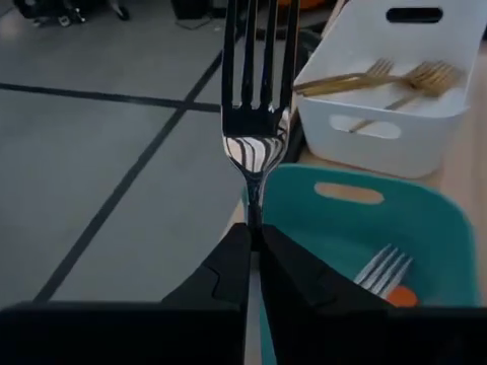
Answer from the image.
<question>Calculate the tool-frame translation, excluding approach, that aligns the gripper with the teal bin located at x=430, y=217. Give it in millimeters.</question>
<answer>Right 120 mm / down 36 mm.</answer>
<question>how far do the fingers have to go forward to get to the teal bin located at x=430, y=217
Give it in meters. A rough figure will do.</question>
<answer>Approx. 0.10 m.</answer>
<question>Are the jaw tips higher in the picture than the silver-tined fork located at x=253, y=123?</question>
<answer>No.</answer>
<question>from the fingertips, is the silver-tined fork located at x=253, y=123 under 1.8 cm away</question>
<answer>No.</answer>
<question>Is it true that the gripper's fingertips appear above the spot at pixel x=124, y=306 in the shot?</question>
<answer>Yes.</answer>
